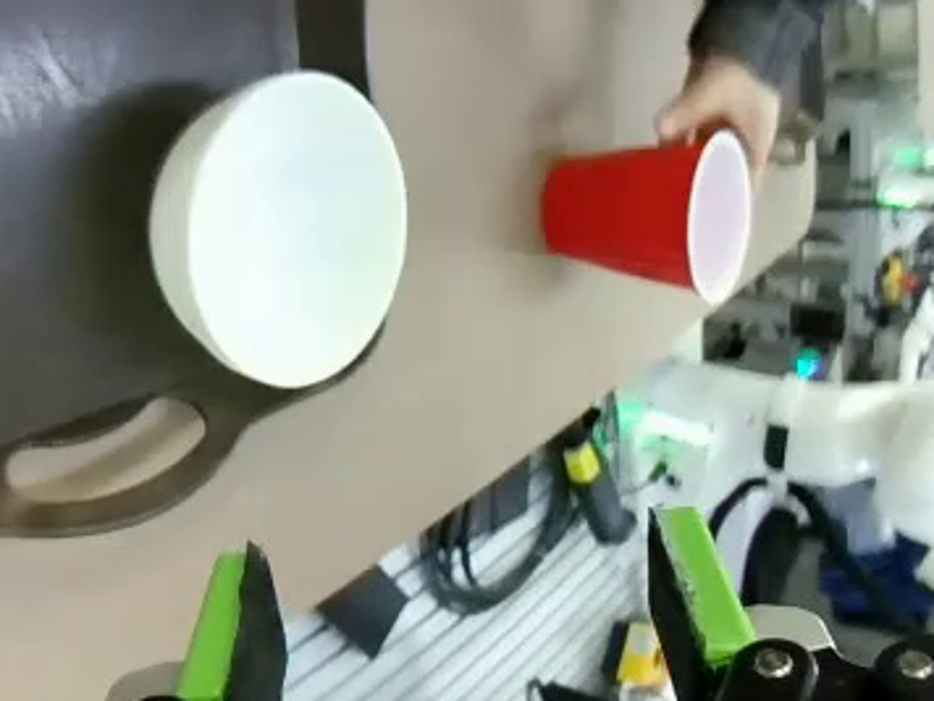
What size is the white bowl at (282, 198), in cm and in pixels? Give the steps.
Physical size ≈ 11.4 cm
Edges: (278, 77), (278, 387)
Apparent size = 387 - 77 = 310 px
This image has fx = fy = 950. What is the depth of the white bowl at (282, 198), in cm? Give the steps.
Distance from the camera = focal length × physical size / apparent size = 950 × 11.4 / 310 = 34.9 cm
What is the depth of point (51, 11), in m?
0.33
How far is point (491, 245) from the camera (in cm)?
56.8
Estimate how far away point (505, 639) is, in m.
0.98
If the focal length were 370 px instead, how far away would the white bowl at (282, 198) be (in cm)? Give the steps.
Distance from the camera = focal length × physical size / apparent size = 370 × 11.4 / 310 = 13.6 cm
